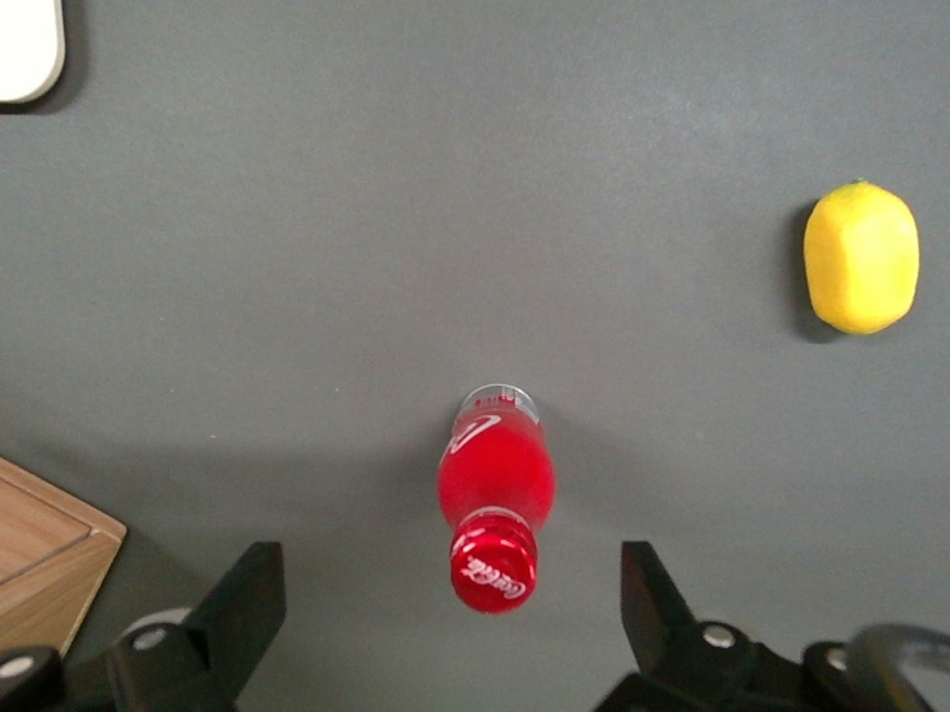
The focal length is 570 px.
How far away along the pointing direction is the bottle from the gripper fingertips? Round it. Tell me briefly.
Estimated 7 cm.

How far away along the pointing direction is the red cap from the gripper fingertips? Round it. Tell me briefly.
Estimated 2 cm.

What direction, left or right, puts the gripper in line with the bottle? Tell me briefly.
Hmm, right.

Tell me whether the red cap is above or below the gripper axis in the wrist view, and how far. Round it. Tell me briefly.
1 cm down.

